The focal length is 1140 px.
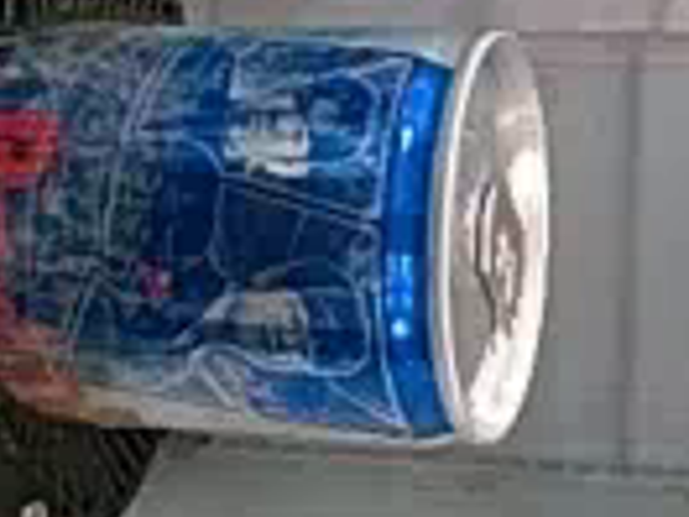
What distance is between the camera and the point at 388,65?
0.133m

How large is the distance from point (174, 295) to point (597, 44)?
1.292 ft

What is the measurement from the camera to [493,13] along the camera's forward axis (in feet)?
1.639

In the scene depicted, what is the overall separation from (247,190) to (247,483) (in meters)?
0.342

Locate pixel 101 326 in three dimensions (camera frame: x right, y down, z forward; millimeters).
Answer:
(-27, 8, 136)

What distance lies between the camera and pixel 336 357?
0.127 meters

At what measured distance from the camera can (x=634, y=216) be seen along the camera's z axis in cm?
49.0

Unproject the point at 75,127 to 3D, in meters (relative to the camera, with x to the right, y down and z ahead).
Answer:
(-0.031, -0.016, 0.142)

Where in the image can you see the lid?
(503, 232)

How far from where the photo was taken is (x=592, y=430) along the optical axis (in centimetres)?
49.8

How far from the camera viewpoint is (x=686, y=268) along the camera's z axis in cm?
48.5

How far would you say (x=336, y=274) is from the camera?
0.126 meters

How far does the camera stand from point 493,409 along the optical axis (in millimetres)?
139

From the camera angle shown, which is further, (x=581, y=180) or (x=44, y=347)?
(x=581, y=180)

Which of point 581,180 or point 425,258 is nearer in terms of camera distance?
point 425,258

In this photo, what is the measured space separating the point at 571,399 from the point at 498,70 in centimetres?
38.1

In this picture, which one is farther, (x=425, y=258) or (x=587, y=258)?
(x=587, y=258)

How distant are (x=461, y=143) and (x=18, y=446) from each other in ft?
0.223
